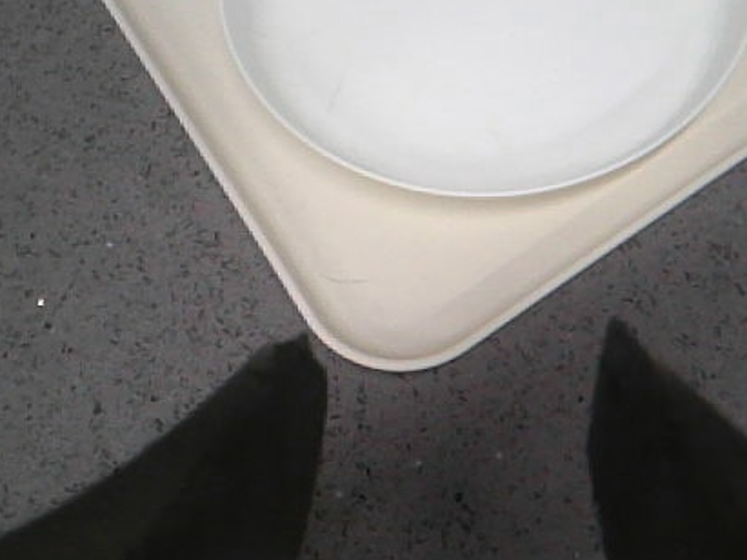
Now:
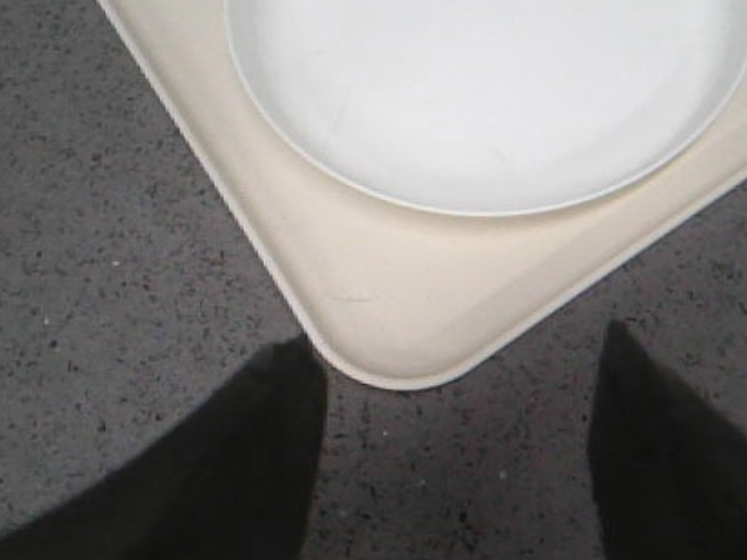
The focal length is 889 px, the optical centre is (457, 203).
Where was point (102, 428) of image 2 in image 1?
[97, 409]
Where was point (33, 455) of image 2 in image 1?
[28, 437]
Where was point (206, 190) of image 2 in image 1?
[200, 171]
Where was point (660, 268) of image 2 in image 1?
[657, 249]
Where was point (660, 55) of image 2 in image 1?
[658, 35]
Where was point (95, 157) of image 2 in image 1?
[88, 138]
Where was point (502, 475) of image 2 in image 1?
[498, 455]
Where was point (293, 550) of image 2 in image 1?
on the gripper
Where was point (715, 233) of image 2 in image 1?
[712, 214]
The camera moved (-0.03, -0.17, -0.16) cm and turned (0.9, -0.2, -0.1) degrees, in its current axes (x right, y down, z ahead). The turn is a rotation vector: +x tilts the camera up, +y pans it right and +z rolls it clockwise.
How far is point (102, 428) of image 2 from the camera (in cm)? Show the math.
Match in image 1: (97, 409)
Lens distortion: small
Without the rotation = (97, 409) rotated by (-0.9, 0.2, 0.1) degrees = (99, 423)
Parallax in y = 423 - 428 = -5 px, too small to triangulate
Estimated depth: about 27.1 cm
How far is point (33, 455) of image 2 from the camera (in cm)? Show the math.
Match in image 1: (28, 437)
Lens distortion: small
Without the rotation = (28, 437) rotated by (-0.9, 0.2, 0.1) degrees = (30, 451)
Parallax in y = 451 - 455 = -4 px, too small to triangulate
Estimated depth: about 26.9 cm
